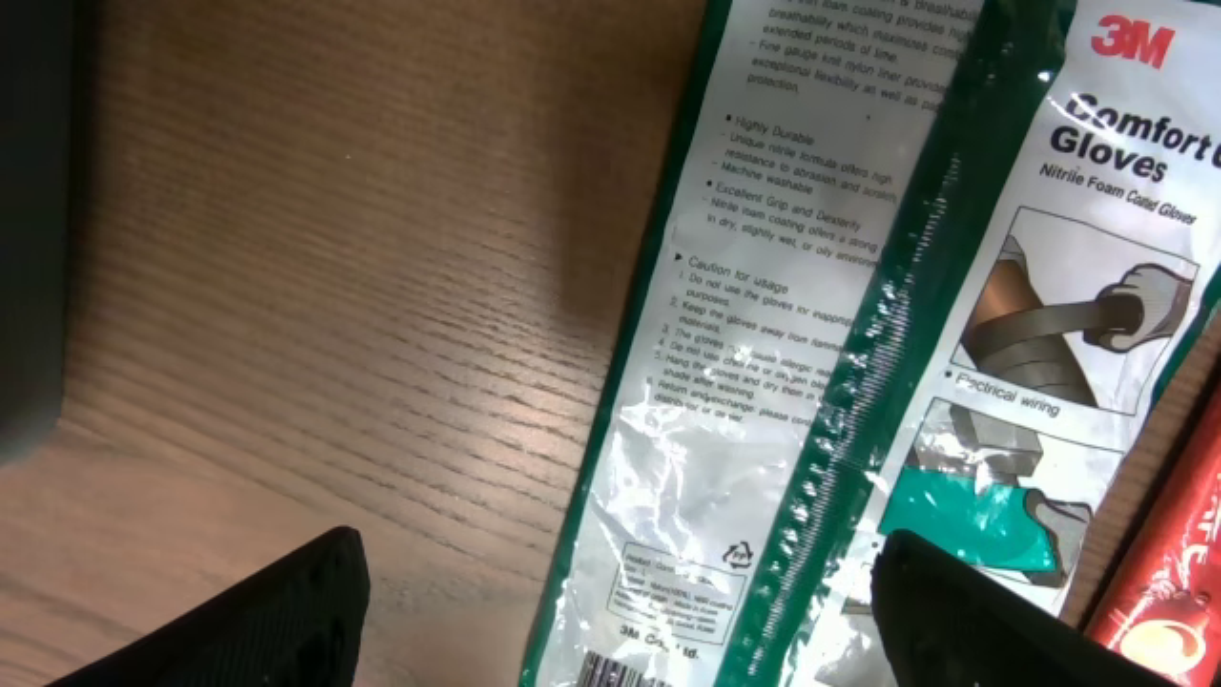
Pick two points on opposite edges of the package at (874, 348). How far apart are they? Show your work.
Real span ≈ 12.9 cm
Endpoints: (635, 281), (1142, 423)
Span in the image = √((1142 − 635)² + (423 − 281)²) = 527 px
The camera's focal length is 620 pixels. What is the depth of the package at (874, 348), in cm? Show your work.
Distance = focal length × real span ÷ span in the image = 620 × 12.9 ÷ 527 = 15.2 cm
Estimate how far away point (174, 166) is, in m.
0.17
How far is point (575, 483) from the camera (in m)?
0.18
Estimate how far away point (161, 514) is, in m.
0.19
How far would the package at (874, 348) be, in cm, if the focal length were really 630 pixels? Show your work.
Distance = focal length × real span ÷ span in the image = 630 × 12.9 ÷ 527 = 15.4 cm
